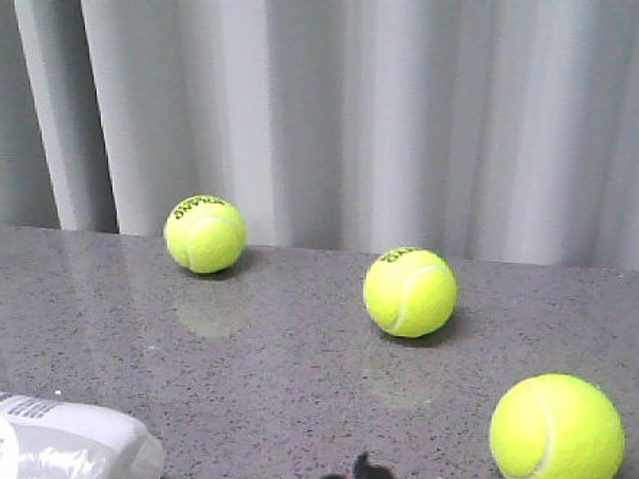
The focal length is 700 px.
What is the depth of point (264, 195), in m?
0.66
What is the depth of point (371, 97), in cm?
60.9
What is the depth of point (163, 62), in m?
0.64
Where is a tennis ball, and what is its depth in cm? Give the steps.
Location: (557, 429)
Edge pixels: (491, 438), (623, 438)
Apparent size = 623 - 491 = 132 px
True size: about 6.5 cm
Depth = focal length * true size / apparent size = 700 * 6.5 / 132 = 34.5 cm
